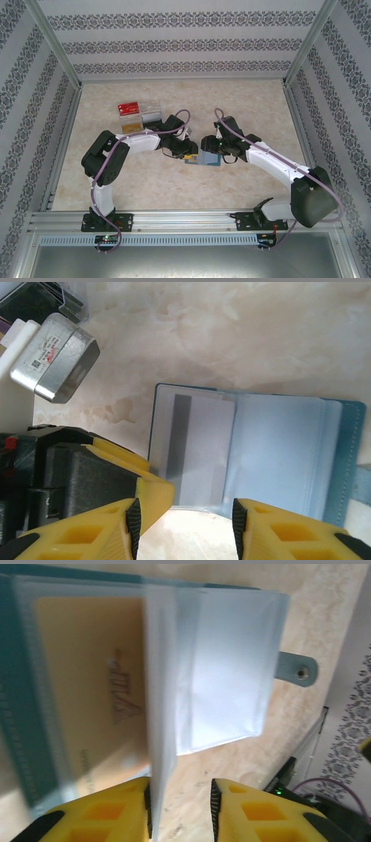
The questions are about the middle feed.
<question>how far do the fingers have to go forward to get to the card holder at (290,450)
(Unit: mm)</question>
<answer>61 millimetres</answer>
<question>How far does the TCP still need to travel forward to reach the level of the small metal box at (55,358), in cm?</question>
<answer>4.6 centimetres</answer>
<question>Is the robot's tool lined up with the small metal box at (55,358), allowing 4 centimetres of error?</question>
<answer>Nope</answer>
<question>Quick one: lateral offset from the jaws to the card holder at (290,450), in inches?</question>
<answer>Right 2.8 inches</answer>
